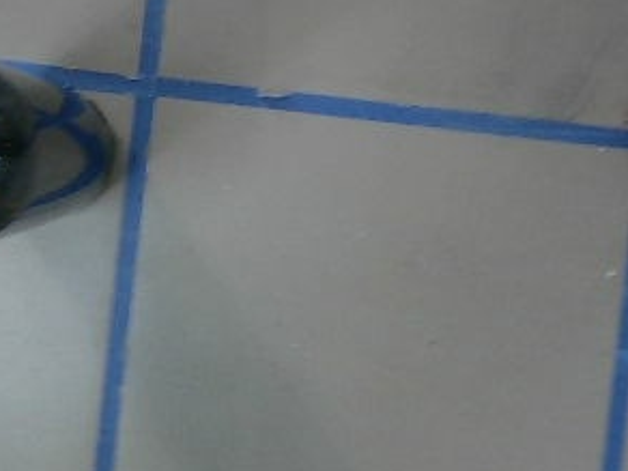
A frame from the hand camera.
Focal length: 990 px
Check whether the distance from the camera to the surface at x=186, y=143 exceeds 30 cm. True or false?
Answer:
true
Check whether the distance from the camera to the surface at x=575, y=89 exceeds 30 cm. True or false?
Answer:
true
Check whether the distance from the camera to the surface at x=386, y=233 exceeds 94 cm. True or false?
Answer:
false
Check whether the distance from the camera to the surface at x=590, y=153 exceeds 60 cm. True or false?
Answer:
false
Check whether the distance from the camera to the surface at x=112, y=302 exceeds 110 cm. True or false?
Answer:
false
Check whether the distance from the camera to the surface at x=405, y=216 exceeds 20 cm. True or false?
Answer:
true
